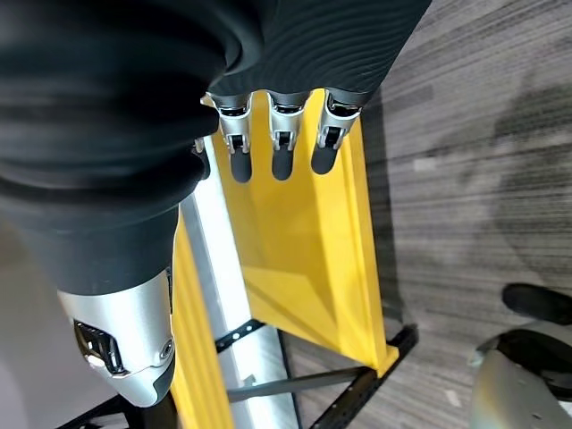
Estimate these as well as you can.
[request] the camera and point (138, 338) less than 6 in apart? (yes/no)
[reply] yes
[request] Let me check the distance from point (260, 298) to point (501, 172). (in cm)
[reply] roughly 62.7 cm
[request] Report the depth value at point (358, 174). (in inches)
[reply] roughly 20.8 in
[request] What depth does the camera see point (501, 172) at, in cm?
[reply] roughly 51.8 cm
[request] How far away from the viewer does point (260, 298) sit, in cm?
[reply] roughly 82.2 cm
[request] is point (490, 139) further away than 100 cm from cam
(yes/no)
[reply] no
